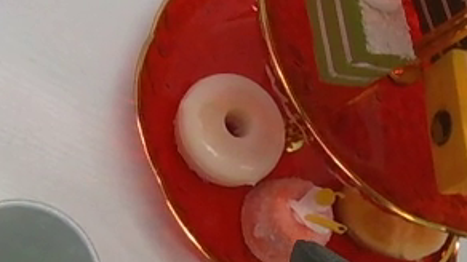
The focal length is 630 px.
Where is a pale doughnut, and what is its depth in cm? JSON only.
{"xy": [231, 134], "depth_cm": 36.4}
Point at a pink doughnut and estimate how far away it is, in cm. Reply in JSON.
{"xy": [271, 224], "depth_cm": 36.3}
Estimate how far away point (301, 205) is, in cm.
36.5
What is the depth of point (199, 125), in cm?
35.9
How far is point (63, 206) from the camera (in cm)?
35.3
